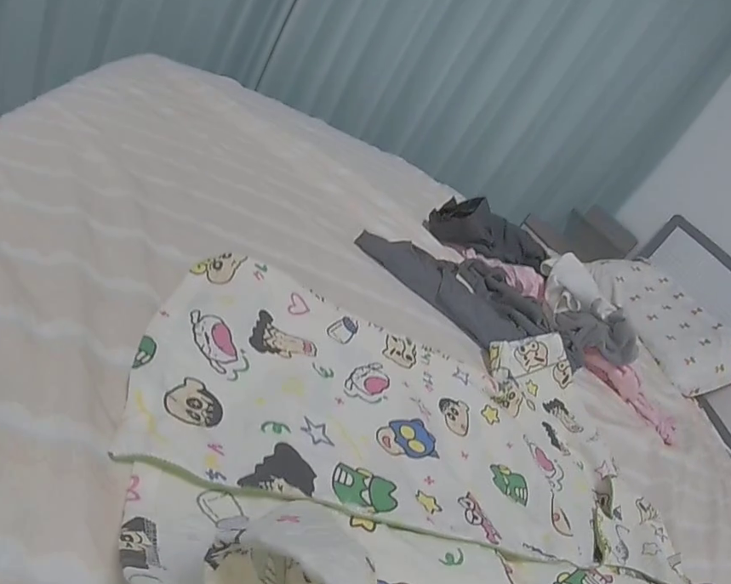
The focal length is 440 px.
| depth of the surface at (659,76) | 169.6cm |
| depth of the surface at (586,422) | 54.3cm |
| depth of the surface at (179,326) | 31.5cm |
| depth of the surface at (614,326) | 76.6cm |
